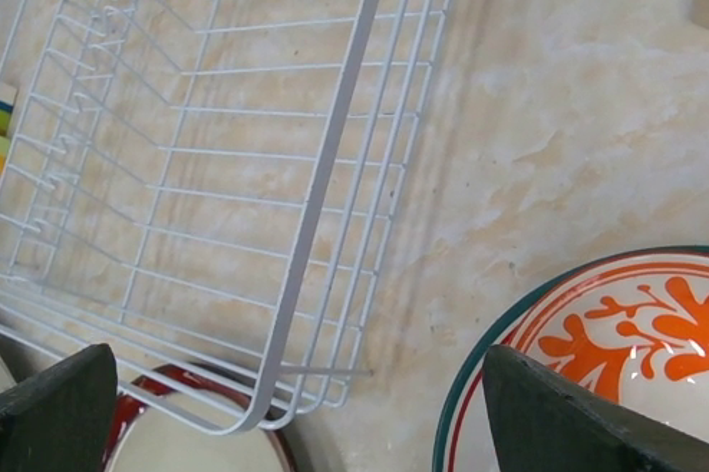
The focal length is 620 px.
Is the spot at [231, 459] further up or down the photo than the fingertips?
down
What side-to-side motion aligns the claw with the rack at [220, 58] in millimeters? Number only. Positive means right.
-69
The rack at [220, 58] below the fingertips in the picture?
no
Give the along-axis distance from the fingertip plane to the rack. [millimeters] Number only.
355
